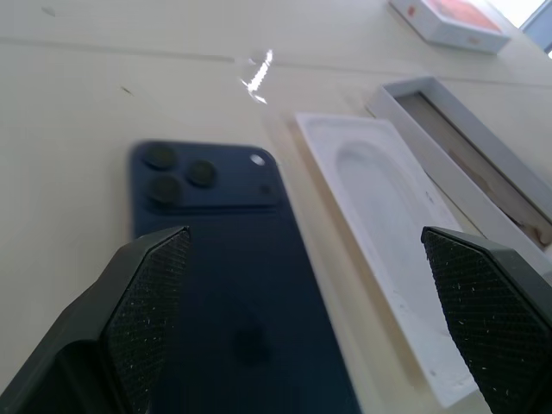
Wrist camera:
Prompt: Which is closest to the camera between the point at (503, 310) and the point at (308, 197)? Format: JSON
Response: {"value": "point at (503, 310)"}

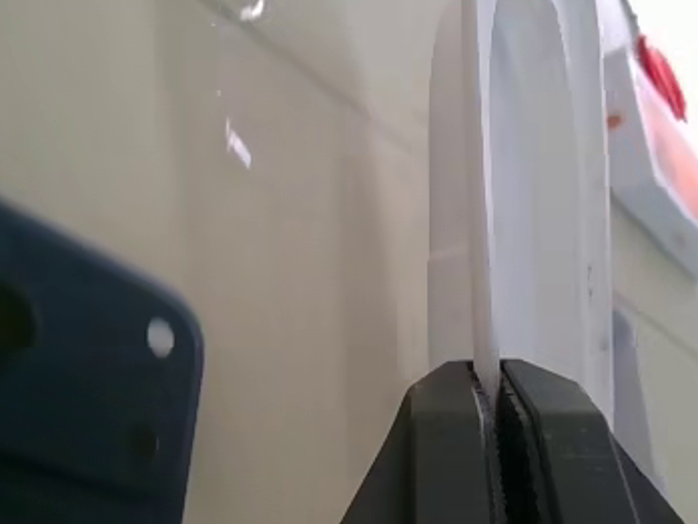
Prompt: Which is closest to the camera between the point at (107, 358) and the point at (596, 418)? Format: JSON
Response: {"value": "point at (596, 418)"}

